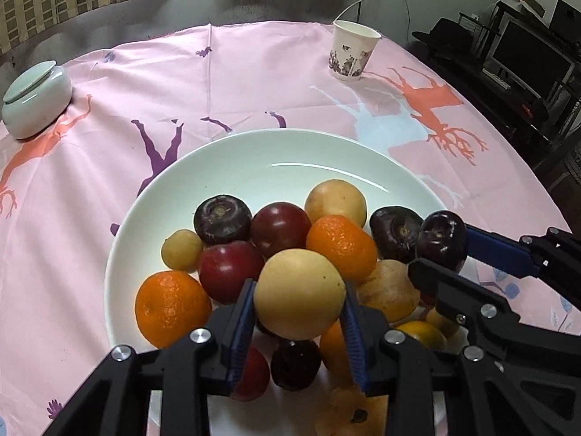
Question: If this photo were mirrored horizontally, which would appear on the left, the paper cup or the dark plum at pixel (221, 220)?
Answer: the paper cup

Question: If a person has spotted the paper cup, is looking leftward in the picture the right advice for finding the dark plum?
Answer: yes

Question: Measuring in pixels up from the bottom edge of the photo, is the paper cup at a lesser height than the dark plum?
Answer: no

